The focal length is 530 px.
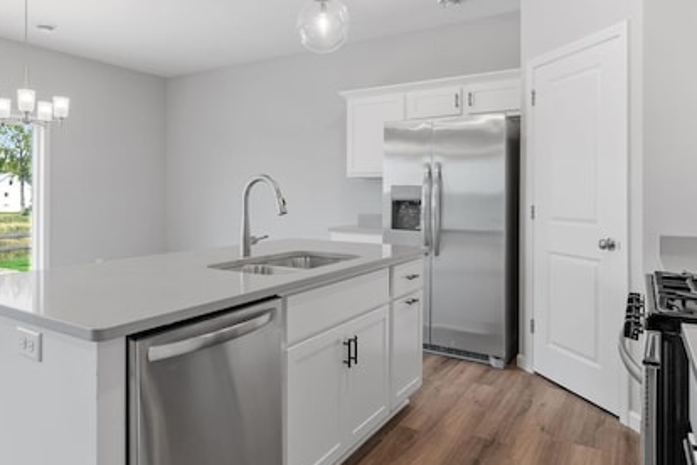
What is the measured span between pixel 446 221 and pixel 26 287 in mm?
3019

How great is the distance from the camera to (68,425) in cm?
123

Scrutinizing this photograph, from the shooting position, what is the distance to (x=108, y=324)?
1.19m

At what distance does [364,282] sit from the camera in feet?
7.79

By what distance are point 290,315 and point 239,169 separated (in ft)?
15.1

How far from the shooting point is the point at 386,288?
260 cm

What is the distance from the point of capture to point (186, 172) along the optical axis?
6.60 metres

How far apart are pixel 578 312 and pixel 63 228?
4.97 metres

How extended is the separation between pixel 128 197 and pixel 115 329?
5.52 metres

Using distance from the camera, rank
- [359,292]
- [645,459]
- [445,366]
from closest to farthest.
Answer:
[645,459] < [359,292] < [445,366]

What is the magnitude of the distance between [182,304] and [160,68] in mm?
5548

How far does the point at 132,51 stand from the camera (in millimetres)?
5402

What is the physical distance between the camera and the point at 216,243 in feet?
21.2

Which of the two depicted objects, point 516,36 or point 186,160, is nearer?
point 516,36

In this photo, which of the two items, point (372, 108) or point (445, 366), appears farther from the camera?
point (372, 108)

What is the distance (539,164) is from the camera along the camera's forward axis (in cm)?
360

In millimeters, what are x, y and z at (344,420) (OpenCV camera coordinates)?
(-28, 778, 2238)

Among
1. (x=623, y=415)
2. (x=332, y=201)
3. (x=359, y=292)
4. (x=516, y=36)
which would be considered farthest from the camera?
(x=332, y=201)

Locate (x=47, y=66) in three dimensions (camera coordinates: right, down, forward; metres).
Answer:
(-3.19, -1.76, 5.18)

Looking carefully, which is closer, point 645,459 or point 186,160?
point 645,459

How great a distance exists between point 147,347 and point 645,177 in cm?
262

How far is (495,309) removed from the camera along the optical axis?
12.7ft

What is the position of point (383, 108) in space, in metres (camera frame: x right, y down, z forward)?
(0.29, -1.10, 4.70)
